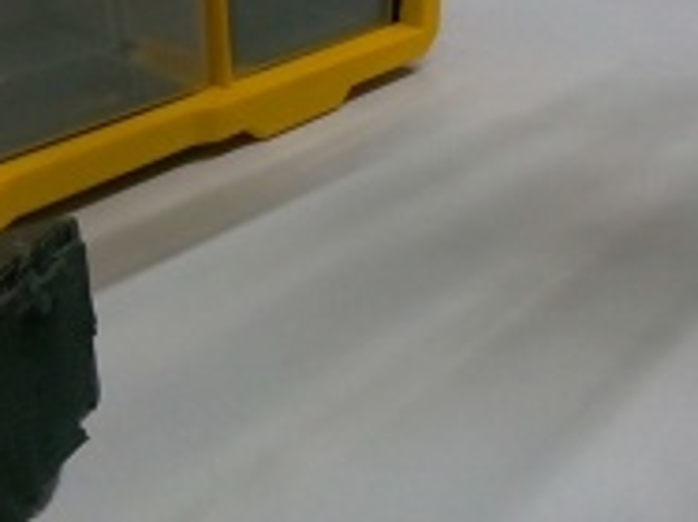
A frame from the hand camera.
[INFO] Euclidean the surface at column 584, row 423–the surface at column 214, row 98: 19.6 centimetres
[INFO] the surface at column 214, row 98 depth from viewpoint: 33.0 centimetres
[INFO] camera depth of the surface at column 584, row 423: 21.6 centimetres
